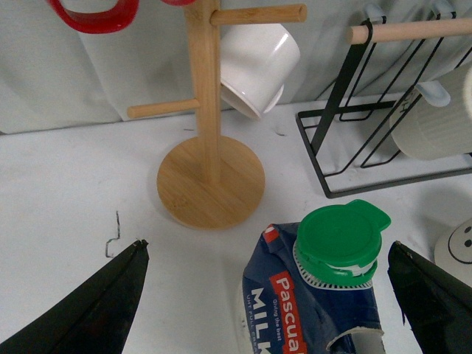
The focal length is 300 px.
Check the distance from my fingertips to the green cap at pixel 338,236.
Distance from the claw tips to the green cap at pixel 338,236 is estimated at 1.2 inches.

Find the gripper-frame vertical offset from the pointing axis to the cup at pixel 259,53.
For the arm to point straight at the cup at pixel 259,53, its up/down shift in the gripper frame is 1.6 inches up.

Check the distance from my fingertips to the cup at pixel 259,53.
Distance from the claw tips to the cup at pixel 259,53 is estimated at 7.1 inches.

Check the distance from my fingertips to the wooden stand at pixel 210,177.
Distance from the claw tips to the wooden stand at pixel 210,177 is estimated at 8.9 inches.

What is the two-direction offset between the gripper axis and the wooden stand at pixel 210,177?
In gripper coordinates, pointing the fingers straight at the wooden stand at pixel 210,177 calls for a shift of 1.4 inches left and 3.4 inches down.

